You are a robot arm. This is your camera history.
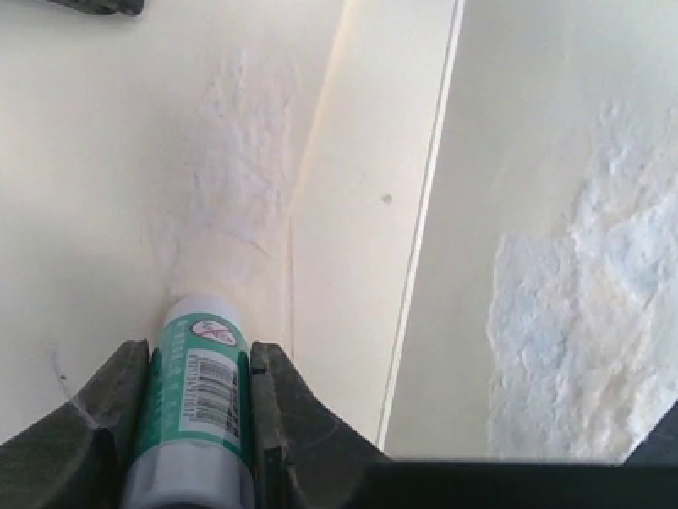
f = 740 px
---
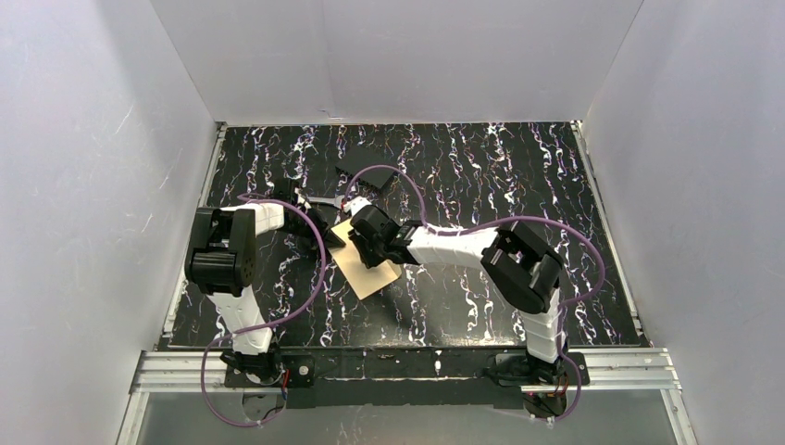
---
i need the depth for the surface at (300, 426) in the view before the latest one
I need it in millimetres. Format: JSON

{"answer_mm": 94}

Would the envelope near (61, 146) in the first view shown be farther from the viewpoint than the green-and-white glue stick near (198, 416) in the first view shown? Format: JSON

{"answer": true}

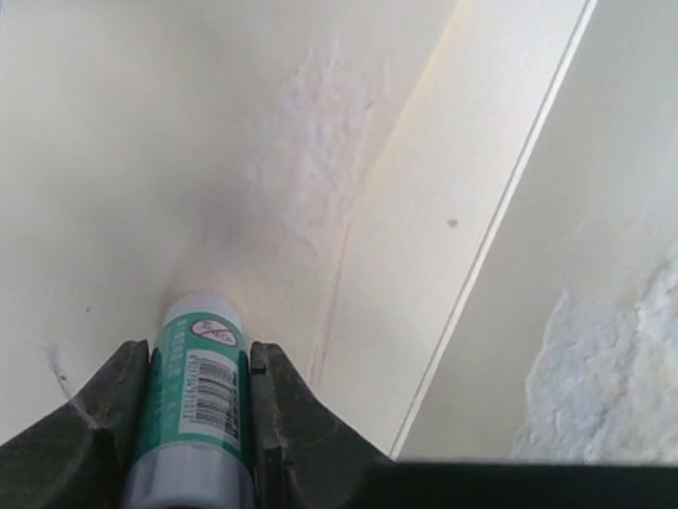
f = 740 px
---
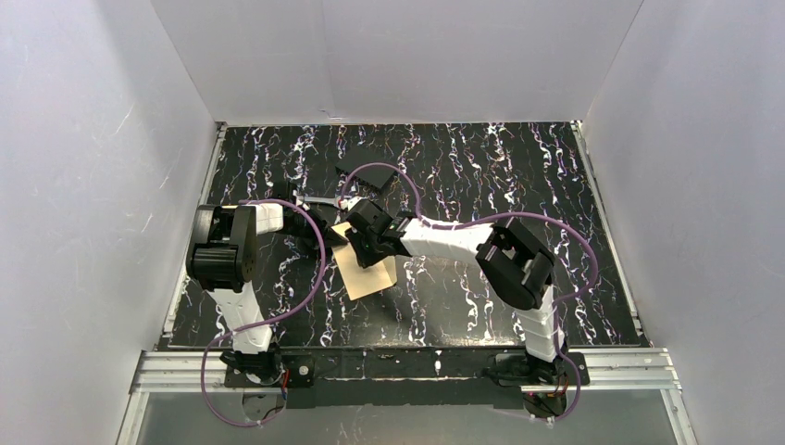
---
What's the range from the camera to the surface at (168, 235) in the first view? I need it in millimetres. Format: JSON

{"answer_mm": 156}

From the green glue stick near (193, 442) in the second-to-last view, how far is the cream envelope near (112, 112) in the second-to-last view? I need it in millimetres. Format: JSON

{"answer_mm": 77}

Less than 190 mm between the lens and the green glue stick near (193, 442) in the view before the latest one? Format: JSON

{"answer": true}

